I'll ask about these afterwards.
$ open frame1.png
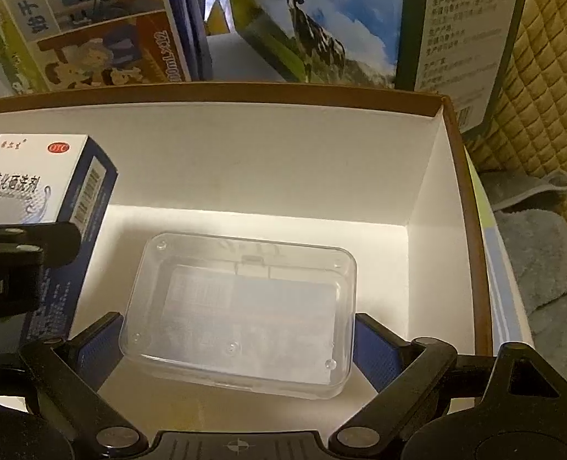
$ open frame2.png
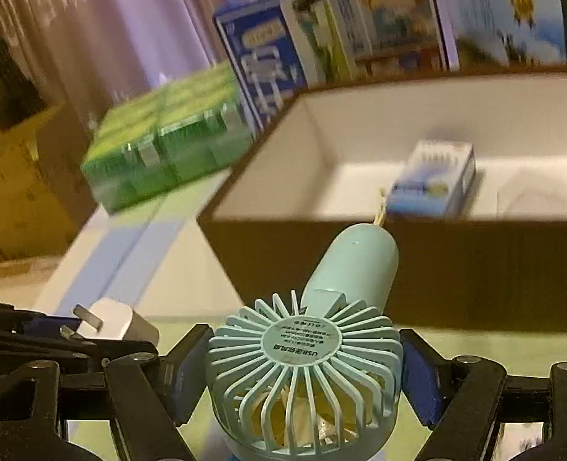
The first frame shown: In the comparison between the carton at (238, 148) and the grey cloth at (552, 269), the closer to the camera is the carton.
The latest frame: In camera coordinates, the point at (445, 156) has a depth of 0.460 m.
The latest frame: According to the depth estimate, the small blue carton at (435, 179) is 0.438 m from the camera.
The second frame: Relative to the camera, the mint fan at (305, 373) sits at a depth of 0.113 m.
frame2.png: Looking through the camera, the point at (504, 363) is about 0.310 m away.
